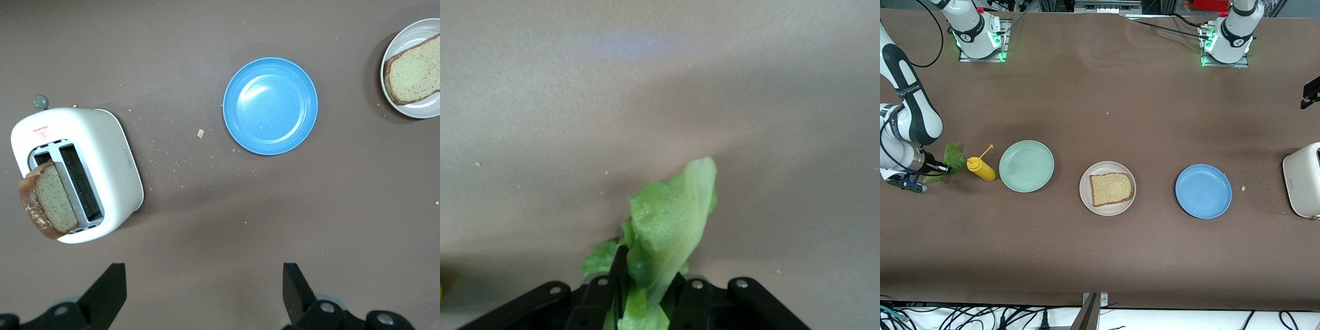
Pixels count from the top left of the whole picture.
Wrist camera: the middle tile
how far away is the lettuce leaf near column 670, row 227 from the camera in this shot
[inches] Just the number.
5.1
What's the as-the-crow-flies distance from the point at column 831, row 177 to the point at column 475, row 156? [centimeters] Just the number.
20.4
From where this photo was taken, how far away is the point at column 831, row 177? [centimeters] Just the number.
15.2
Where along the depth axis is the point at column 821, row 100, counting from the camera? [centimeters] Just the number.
14.0
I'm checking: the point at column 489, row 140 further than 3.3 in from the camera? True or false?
True.
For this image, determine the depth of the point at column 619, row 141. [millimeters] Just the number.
147
